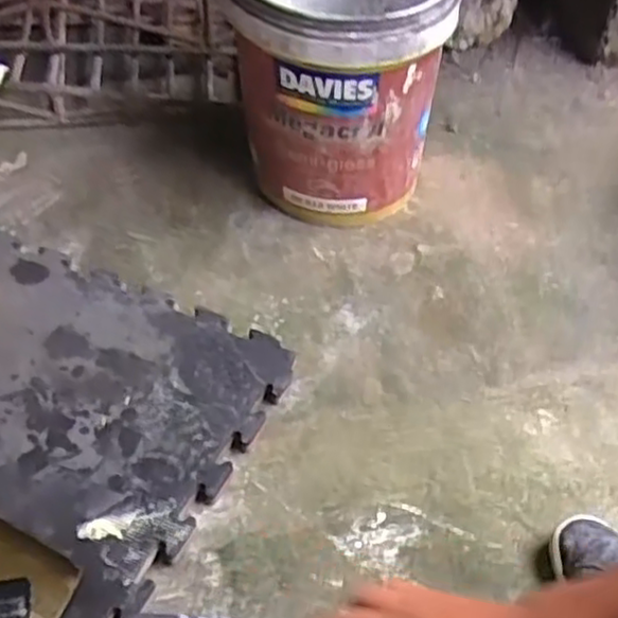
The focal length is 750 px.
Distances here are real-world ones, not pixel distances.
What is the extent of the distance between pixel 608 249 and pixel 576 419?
337 mm

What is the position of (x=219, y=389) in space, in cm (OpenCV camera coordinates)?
(-10.4, 10.1, 91.9)

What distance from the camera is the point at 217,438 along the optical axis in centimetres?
87.1

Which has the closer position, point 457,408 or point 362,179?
point 457,408

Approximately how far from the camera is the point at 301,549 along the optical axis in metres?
0.79

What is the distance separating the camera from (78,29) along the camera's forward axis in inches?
58.49

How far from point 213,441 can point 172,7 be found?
0.96m

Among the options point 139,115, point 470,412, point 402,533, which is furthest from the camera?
point 139,115

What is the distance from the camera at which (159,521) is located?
0.79 m

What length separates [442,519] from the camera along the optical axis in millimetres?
815

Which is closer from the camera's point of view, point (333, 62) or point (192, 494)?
point (192, 494)

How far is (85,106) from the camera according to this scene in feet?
4.50

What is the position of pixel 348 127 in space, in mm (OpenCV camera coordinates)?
(56, -225, 1031)

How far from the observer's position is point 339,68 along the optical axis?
964 millimetres

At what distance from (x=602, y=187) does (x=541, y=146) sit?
5.27 inches

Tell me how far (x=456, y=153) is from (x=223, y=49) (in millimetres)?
465

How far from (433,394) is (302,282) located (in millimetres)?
259

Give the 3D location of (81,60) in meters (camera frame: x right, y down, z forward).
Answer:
(-0.360, -0.387, 1.370)

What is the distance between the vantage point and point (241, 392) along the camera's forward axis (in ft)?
3.01

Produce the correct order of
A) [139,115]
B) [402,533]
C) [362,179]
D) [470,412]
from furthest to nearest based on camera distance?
[139,115], [362,179], [470,412], [402,533]

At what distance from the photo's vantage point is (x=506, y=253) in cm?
112.8

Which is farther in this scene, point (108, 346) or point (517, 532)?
point (108, 346)

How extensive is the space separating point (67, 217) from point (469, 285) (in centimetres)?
58.1
